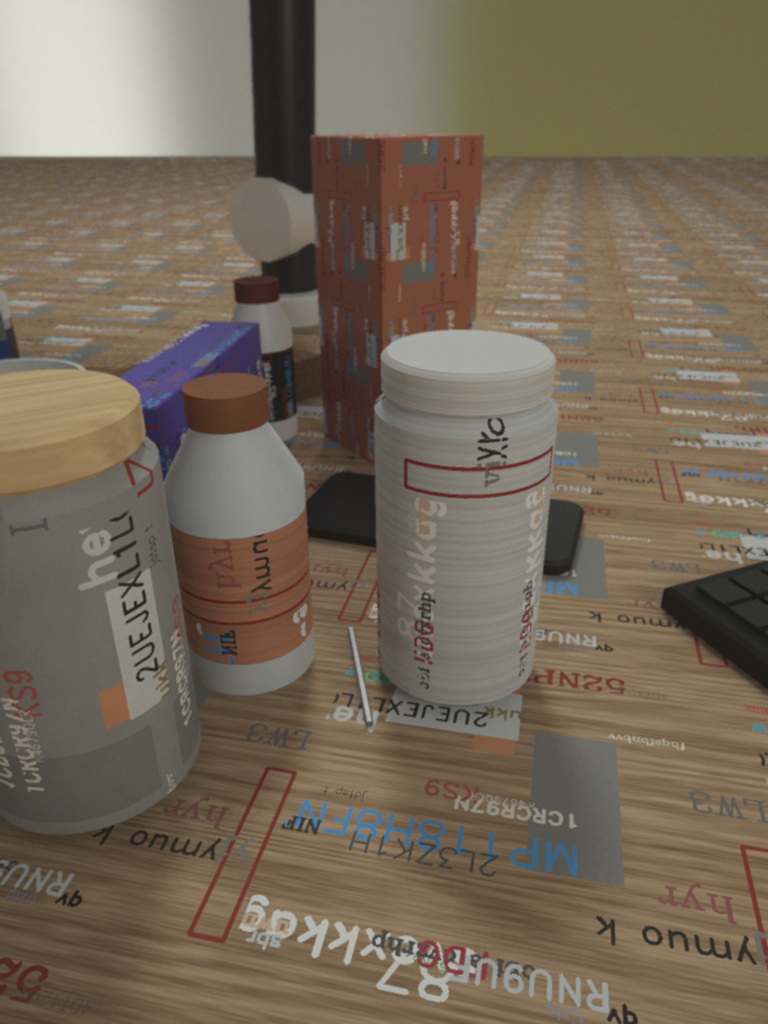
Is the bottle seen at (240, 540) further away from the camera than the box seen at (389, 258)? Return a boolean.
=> false
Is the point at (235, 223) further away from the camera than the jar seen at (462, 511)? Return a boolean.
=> true
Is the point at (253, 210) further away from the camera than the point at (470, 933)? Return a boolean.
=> true
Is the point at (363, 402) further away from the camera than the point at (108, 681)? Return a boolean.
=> true
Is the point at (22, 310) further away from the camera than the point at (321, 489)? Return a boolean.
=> true
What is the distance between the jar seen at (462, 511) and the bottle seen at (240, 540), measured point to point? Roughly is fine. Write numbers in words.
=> eight centimetres
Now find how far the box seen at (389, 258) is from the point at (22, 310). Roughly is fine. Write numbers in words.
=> sixty-seven centimetres
